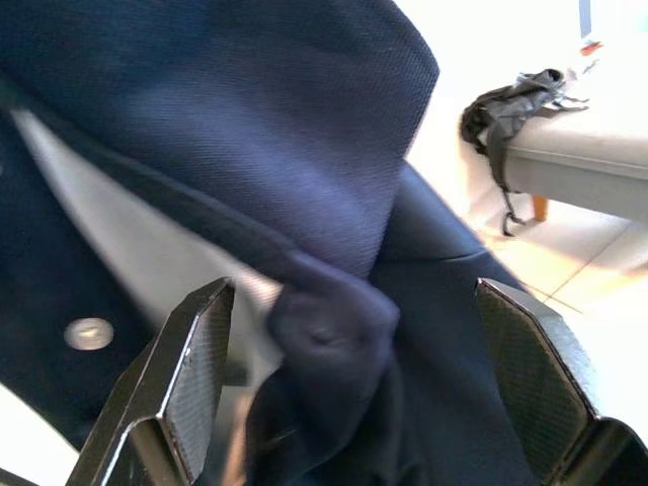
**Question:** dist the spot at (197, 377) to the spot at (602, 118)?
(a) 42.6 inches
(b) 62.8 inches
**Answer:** (a)

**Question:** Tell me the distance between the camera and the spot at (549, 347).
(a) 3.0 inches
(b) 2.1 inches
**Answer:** (a)

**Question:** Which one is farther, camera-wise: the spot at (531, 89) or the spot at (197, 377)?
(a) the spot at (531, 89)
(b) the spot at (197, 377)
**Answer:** (a)

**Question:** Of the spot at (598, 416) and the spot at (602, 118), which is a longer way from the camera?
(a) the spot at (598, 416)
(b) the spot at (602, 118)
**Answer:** (b)

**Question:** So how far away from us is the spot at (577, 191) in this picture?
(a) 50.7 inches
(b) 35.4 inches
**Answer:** (b)

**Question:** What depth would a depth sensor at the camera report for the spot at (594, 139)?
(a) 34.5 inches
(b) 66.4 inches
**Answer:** (a)

